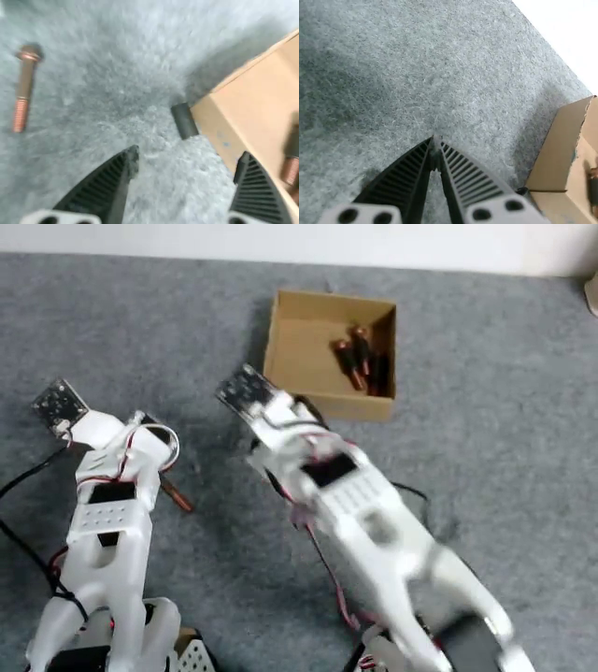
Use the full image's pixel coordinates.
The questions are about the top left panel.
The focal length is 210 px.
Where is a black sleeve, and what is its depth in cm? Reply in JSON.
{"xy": [184, 121], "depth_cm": 20.2}
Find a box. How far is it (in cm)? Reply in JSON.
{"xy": [243, 112], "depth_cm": 23.3}
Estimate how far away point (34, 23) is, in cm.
20.6
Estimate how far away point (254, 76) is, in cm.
24.8
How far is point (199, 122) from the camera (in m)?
0.215
